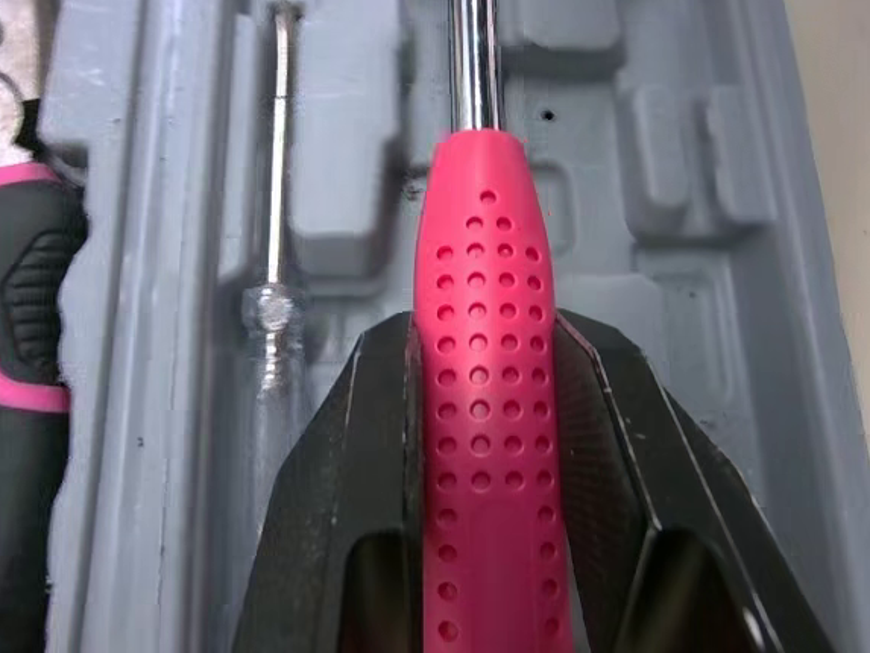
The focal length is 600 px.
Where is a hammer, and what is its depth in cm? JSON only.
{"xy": [486, 227], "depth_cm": 8.9}
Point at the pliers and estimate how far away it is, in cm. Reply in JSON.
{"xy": [12, 304], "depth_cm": 9.1}
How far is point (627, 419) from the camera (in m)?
0.06
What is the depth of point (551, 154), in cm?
11.7
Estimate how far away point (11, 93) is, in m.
0.10
